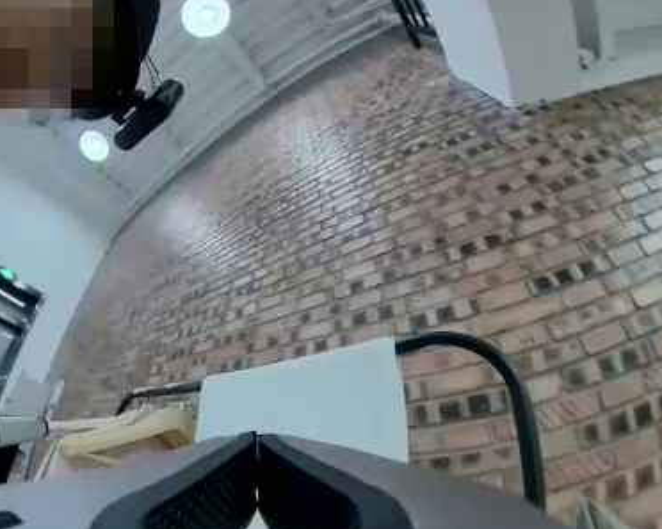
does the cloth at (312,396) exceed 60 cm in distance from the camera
no
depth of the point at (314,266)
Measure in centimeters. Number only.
105.0
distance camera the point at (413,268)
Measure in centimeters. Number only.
84.7
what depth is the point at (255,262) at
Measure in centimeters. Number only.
125.6
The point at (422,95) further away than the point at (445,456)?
yes
